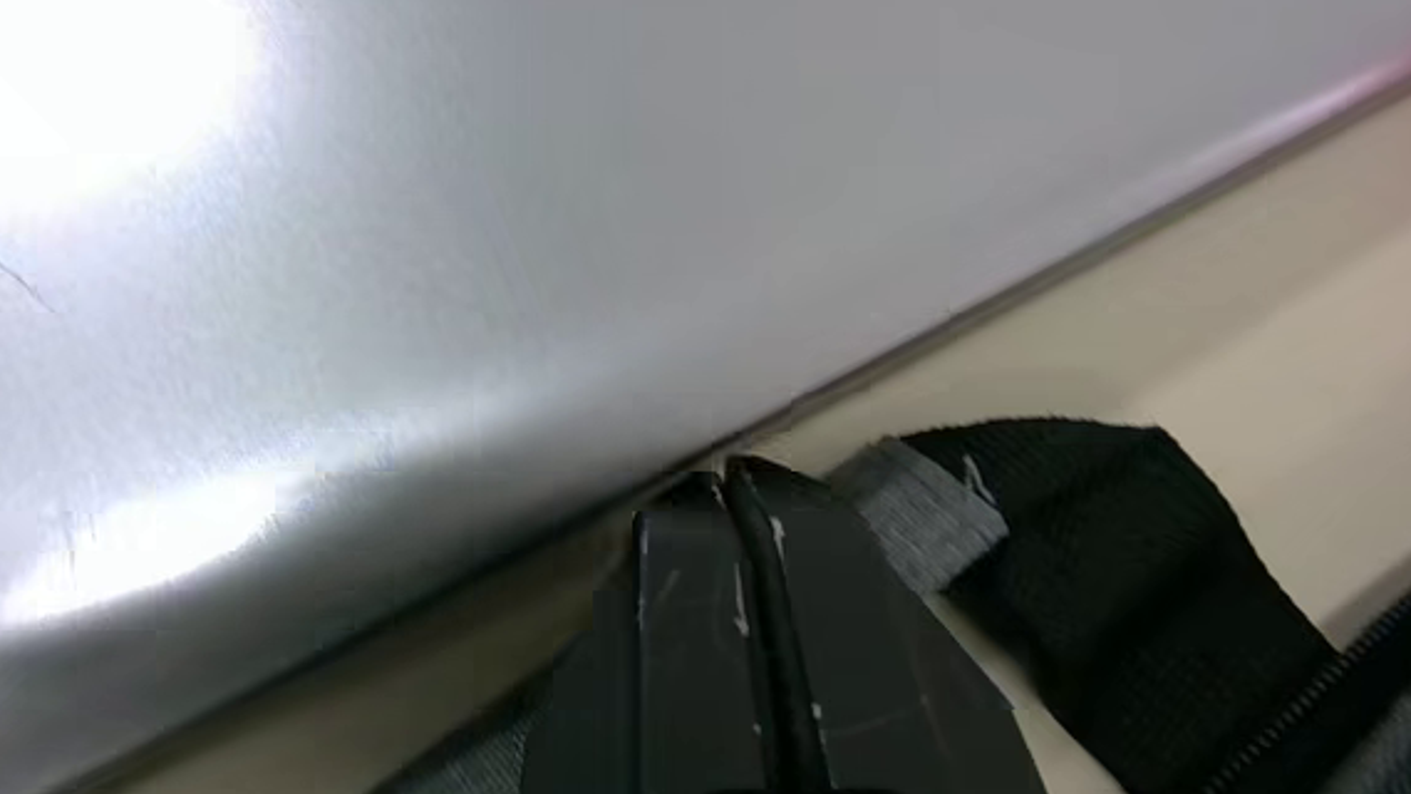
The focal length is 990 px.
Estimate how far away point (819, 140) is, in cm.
10.4
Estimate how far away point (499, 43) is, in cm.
9.5
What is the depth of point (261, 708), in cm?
8.2
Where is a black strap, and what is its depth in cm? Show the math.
Pixel: (1124, 586)
Endpoints: (987, 425), (1249, 737)
Span in the image = √((1249 - 987)² + (737 - 425)²) = 407 px
Real span ≈ 4.6 cm
Distance from the camera = focal length × real span / span in the image = 990 × 4.6 / 407 = 11.2 cm
